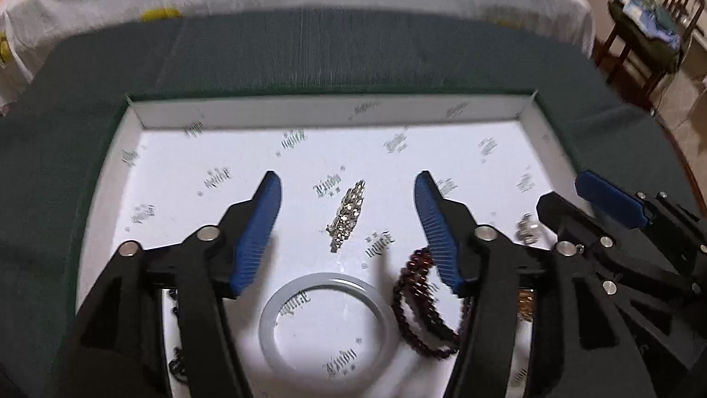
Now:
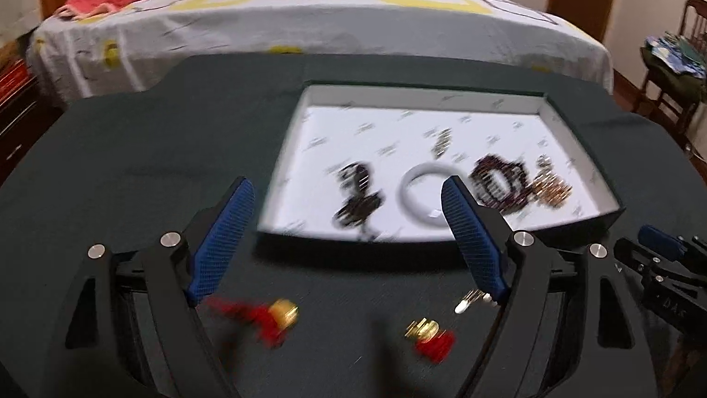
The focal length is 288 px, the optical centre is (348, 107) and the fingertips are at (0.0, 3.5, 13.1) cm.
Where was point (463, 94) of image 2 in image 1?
[394, 99]
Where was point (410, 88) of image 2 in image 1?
[300, 97]
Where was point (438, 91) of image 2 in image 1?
[350, 98]
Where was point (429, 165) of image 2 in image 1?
[319, 279]
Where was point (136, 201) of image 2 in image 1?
out of view
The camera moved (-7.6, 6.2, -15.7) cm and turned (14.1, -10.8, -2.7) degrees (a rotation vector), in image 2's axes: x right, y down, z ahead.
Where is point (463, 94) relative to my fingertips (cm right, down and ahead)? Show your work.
Same point in image 1: (394, 99)
Lens distortion: small
Without the rotation = (394, 99) rotated by (-14.1, 10.8, 2.7) degrees = (453, 176)
Disparity in y = 176 - 94 = 82 px
Pixels from centre = 176 - 107 = 69 px
Depth = (focal length * move down - pixels from centre * move ahead) / disparity = (288 * 6.2 - 69 * (-15.7)) / 82 = (1785.6 - (-1083.3)) / 82 = 2868.9 / 82 = 35.0 cm
Right of the camera: about 14.8 cm
Down from the camera: about -1.6 cm
From the fingertips = (right, down, depth) - fingertips = (14.8, -1.6, 35.0) - (0.0, 3.5, 13.1) = (14.8, -5.1, 21.9) cm
Between the fingers? no
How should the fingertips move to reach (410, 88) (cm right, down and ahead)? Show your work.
Same point in image 1: (300, 97)
Lens distortion: small
Without the rotation = (300, 97) rotated by (-14.1, 10.8, 2.7) degrees = (353, 168)
Disparity in y = 168 - 88 = 80 px
Pixels from centre = 168 - 107 = 61 px
Depth = (focal length * move down - pixels from centre * move ahead) / disparity = (288 * 6.2 - 61 * (-15.7)) / 80 = (1785.6 - (-957.7)) / 80 = 2743.3 / 80 = 34.3 cm
Right of the camera = (x - centre x) * depth / focal length = (410 - 348) * 34.3 / 288 = 7.4 cm
Down from the camera = (y - centre y) * depth / focal length = (88 - 107) * 34.3 / 288 = -2.3 cm
From the fingertips = (right, down, depth) - fingertips = (7.4, -2.3, 34.3) - (0.0, 3.5, 13.1) = (7.4, -5.8, 21.2) cm
Between the fingers? no
